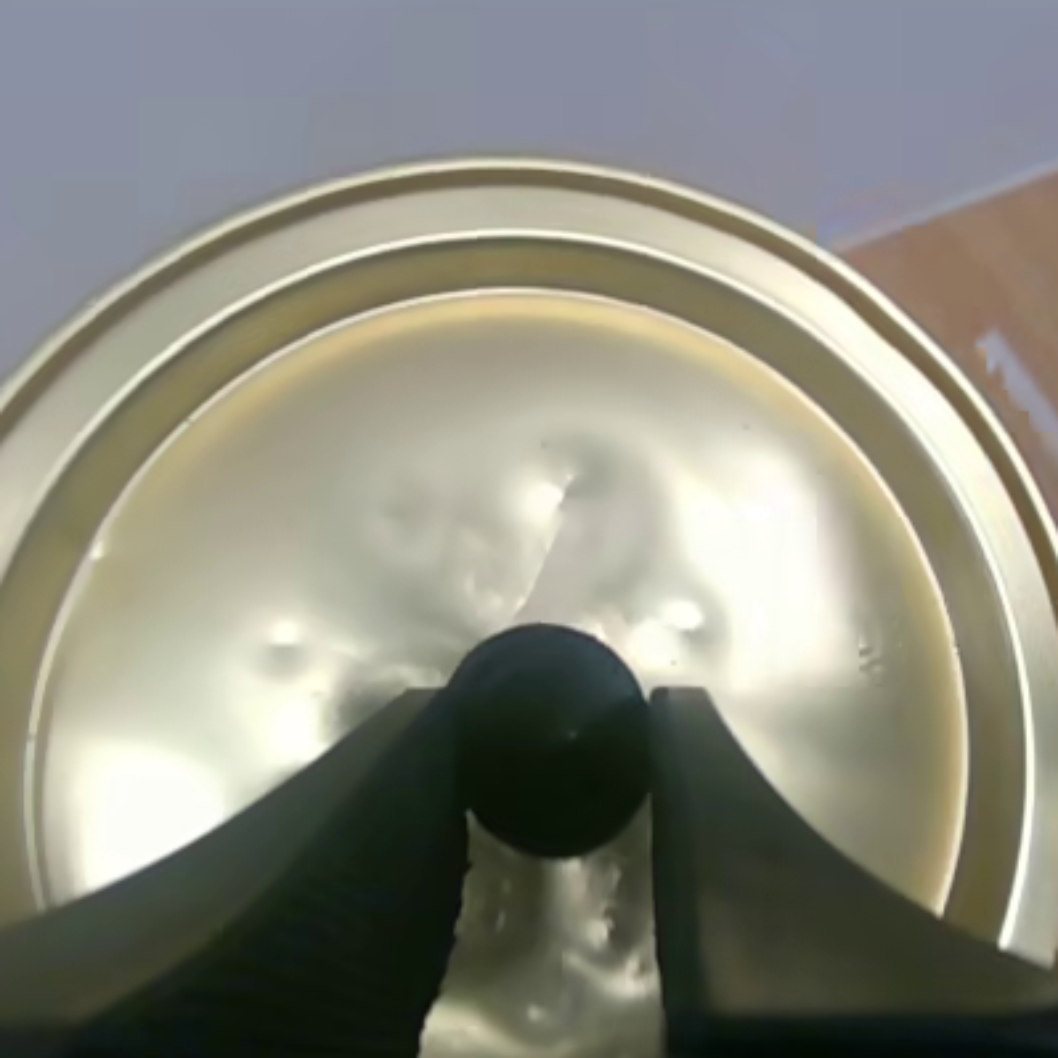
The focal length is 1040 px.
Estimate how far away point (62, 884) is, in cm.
13.4
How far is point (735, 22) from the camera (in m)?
0.266
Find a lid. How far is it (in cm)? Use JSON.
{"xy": [420, 409], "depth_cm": 15.4}
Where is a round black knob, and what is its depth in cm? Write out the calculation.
Location: (555, 772)
Opposite edges: (540, 627), (566, 856)
Apparent size = sqrt((566 - 540)^2 + (856 - 627)^2) = 230 px
Actual size: about 2.8 cm
Distance from the camera = focal length * actual size / apparent size = 1040 * 2.8 / 230 = 12.7 cm
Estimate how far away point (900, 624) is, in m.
0.158
